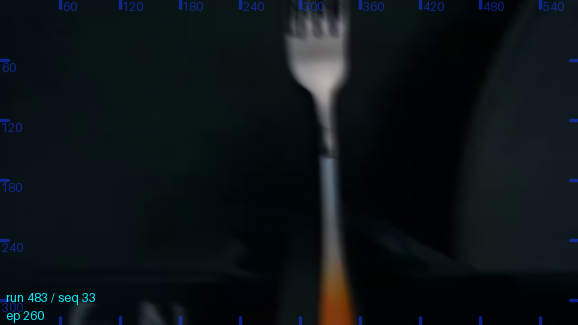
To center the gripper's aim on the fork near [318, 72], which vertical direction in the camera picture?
Up.
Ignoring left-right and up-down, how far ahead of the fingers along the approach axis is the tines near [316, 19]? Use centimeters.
1.9 centimetres.
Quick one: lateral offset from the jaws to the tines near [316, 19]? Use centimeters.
Left: 0.1 centimetres.
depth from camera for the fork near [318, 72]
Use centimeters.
10.6 centimetres.
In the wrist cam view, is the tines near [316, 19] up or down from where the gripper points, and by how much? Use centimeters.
Up: 6.9 centimetres.
